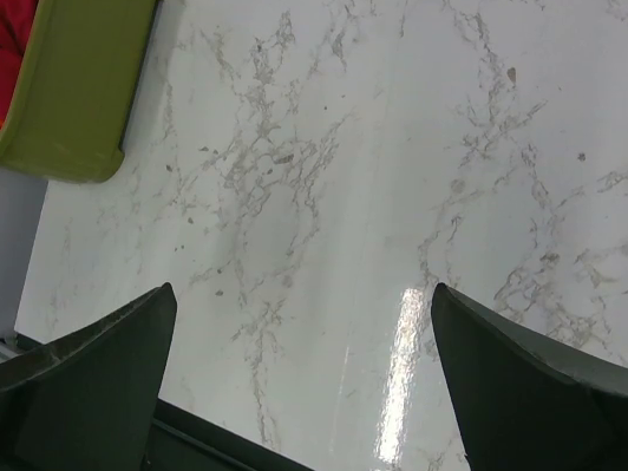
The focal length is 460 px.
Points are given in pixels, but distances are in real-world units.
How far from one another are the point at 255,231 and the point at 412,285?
189 millimetres

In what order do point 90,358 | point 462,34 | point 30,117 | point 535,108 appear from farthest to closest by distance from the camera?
point 30,117, point 462,34, point 535,108, point 90,358

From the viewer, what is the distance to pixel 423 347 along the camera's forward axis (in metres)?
0.40

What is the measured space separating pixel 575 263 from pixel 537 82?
0.511 ft

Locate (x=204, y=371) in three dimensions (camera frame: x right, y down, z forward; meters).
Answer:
(-0.123, 0.153, 0.519)

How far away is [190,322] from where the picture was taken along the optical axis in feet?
1.78

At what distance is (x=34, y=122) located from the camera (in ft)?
1.74

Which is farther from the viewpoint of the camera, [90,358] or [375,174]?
[375,174]

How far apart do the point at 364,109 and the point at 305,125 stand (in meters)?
0.07

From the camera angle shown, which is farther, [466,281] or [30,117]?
[30,117]

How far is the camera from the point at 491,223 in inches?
15.29

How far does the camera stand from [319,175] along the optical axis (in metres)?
0.48

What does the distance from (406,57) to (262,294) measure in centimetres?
28.4

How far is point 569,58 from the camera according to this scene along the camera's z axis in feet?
1.24

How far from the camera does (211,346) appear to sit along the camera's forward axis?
51.9cm

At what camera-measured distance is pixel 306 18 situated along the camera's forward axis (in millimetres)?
529

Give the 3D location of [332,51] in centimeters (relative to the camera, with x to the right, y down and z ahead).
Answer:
(2.0, -20.1, 50.2)

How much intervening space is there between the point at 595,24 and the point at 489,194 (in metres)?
0.16

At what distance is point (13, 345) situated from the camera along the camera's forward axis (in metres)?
0.74

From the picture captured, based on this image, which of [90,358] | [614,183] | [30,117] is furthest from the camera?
[30,117]

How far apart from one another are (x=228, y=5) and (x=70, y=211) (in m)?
0.39

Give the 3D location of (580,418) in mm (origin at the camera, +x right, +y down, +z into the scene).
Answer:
(41, 28, 71)

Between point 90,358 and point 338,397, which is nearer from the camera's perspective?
point 90,358
